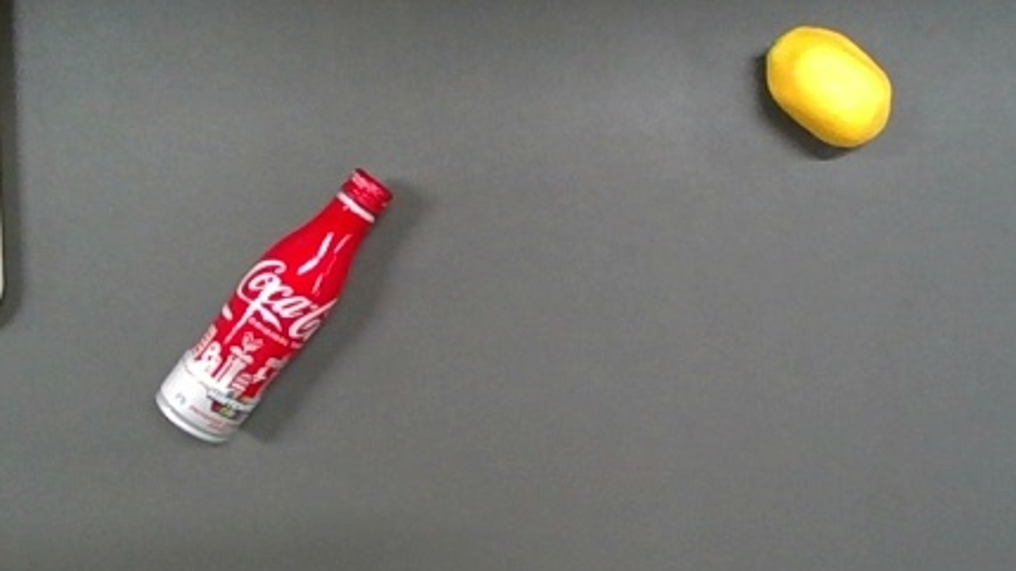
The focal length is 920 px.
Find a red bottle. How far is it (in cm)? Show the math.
Pixel: (285, 294)
Endpoints: (180, 428), (378, 180)
Span in the image = sqrt((378 - 180)^2 + (428 - 180)^2) = 317 px
Actual span ≈ 19.2 cm
Depth = focal length * actual span / span in the image = 920 * 19.2 / 317 = 55.7 cm
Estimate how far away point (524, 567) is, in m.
0.598
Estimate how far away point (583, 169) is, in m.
0.568
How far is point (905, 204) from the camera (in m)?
0.569
